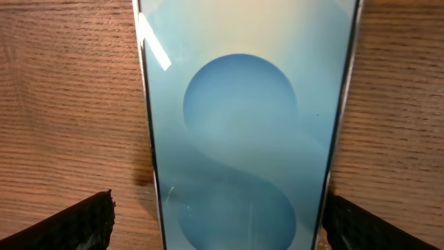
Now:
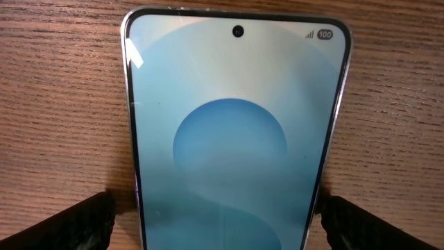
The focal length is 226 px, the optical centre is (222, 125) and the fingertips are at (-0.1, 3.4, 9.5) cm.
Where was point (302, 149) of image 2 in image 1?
[314, 108]
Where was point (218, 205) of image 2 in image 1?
[228, 169]
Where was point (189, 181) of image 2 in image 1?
[200, 143]
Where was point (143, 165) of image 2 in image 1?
[157, 128]
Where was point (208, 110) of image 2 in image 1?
[217, 67]
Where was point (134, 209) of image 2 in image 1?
[153, 179]
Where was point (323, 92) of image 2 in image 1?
[335, 41]
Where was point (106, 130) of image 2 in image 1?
[125, 95]
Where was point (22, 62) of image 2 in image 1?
[54, 33]
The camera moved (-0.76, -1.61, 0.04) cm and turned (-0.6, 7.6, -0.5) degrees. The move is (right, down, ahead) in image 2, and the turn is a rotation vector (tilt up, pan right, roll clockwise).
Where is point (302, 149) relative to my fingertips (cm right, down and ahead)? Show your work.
Match in image 1: (314, 108)
Lens distortion: small
Corrected for the turn = (314, 108) rotated by (0.6, -7.6, 0.5) degrees = (281, 107)
Parallax in y = 107 − 149 = -42 px
Pixels from centre = 107 − 125 = -18 px
Depth = (focal length × move down − pixels from centre × move ahead) / parallax = (226 × (-1.61) − (-18) × 0.04) / (-42) = (-363.86 − (-0.72)) / (-42) = -363.14 / (-42) = 8.6 cm
Right of the camera = (x − centre x) × depth / focal length = (302 − 222) × 8.6 / 226 = 3.0 cm
Down from the camera = (y − centre y) × depth / focal length = (149 − 125) × 8.6 / 226 = 0.9 cm
Offset = (right, down, depth) − fingertips = (3.0, 0.9, 8.6) − (-0.1, 3.4, 9.5) = (3.1, -2.5, -0.9) cm
Is that point where the fingertips would close? no
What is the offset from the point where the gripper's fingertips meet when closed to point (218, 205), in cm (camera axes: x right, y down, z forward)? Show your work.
Match in image 1: (228, 169)
Lens distortion: small
Corrected for the turn = (228, 169) rotated by (0.6, -7.6, 0.5) degrees = (198, 167)
Parallax in y = 167 − 205 = -38 px
Pixels from centre = 167 − 125 = 42 px
Depth = (focal length × move down − pixels from centre × move ahead) / parallax = (226 × (-1.61) − 42 × 0.04) / (-38) = (-363.86 − 1.68) / (-38) = -365.54 / (-38) = 9.6 cm
Right of the camera = (x − centre x) × depth / focal length = (218 − 222) × 9.6 / 226 = -0.2 cm
Down from the camera = (y − centre y) × depth / focal length = (205 − 125) × 9.6 / 226 = 3.4 cm
Offset = (right, down, depth) − fingertips = (-0.2, 3.4, 9.6) − (-0.1, 3.4, 9.5) = (-0.1, 0.0, 0.1) cm
Is that point where the fingertips would close? yes
